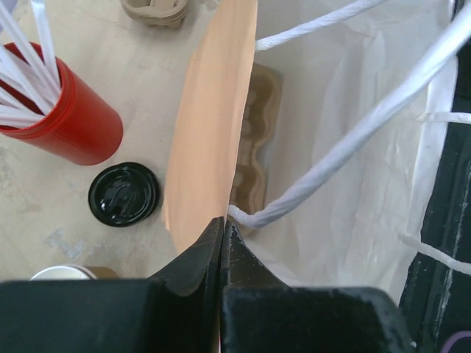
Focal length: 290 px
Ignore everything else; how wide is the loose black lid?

Just about 0.096m.

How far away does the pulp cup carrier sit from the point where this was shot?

That's 0.256m.

